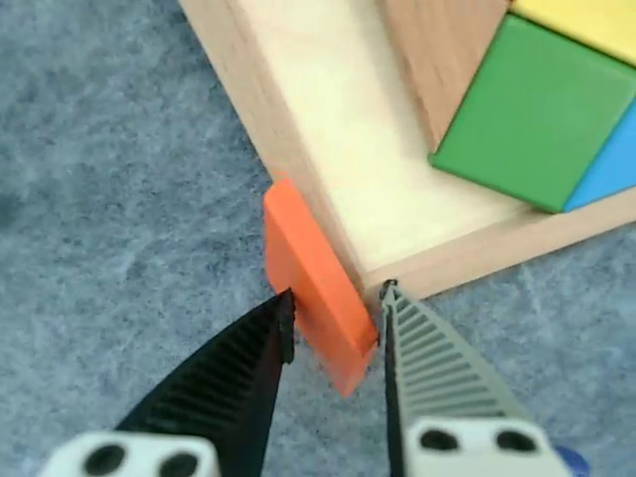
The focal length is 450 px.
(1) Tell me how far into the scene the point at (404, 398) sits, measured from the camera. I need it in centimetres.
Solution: around 8.5 cm
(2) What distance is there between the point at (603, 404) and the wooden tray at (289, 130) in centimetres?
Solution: around 13.2 cm
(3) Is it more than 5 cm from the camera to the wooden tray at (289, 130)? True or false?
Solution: true
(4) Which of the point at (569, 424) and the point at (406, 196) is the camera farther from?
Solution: the point at (569, 424)
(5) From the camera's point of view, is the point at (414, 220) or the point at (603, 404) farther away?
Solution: the point at (603, 404)
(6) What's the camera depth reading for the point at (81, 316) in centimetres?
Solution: around 13.5 cm
